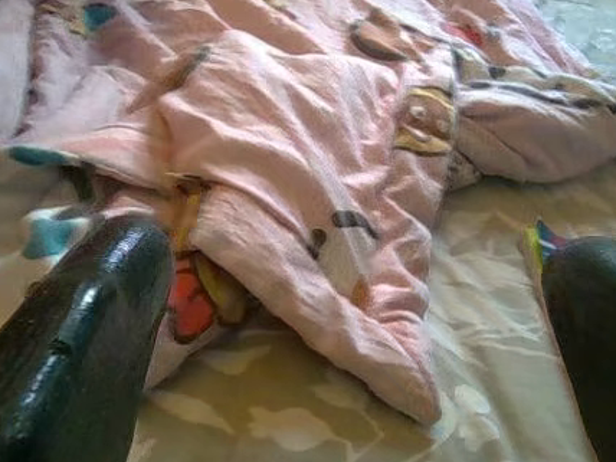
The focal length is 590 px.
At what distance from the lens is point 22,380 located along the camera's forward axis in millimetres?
59

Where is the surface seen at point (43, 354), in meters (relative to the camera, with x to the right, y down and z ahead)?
(-0.028, 0.013, 0.062)

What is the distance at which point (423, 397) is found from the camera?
0.994 feet

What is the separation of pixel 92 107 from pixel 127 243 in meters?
0.38

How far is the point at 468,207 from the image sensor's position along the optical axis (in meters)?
0.48

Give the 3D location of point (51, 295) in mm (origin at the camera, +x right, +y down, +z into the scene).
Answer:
(-32, 8, 72)

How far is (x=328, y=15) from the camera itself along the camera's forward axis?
2.464ft

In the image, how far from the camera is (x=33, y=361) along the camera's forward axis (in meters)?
0.06

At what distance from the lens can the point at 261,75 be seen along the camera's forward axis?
1.306 ft

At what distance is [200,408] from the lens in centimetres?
29.3

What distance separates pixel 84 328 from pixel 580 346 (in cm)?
7.3

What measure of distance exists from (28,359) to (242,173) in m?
0.28

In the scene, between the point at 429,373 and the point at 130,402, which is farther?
the point at 429,373

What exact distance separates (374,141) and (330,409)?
20.3 centimetres

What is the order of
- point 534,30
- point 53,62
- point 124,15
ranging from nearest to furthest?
point 53,62 → point 124,15 → point 534,30

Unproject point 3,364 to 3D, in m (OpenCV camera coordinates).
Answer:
(-0.032, 0.014, 0.061)

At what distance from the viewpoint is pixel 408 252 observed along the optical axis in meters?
0.38

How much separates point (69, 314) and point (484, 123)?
0.46 m

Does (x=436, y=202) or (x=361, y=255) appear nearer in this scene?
(x=361, y=255)

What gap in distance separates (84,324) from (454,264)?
38.2 centimetres

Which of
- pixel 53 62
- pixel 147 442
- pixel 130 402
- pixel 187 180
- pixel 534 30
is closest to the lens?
pixel 130 402

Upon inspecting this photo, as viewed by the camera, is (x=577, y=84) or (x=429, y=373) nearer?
(x=429, y=373)

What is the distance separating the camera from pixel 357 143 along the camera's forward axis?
0.42 meters
